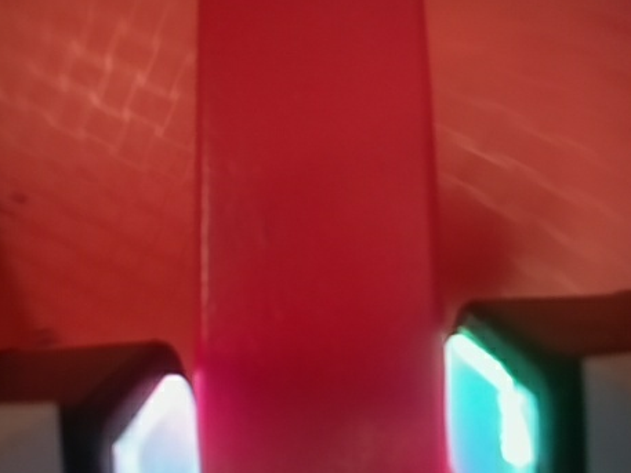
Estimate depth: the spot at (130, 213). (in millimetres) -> 103 millimetres.
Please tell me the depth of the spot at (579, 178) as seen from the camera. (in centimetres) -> 9.3 centimetres.
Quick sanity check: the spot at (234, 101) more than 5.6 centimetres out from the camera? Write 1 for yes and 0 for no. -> 1
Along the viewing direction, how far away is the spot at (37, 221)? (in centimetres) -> 10.6 centimetres.
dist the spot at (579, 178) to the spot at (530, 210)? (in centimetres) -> 1.2 centimetres.
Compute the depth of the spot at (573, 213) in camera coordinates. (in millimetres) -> 94 millimetres.
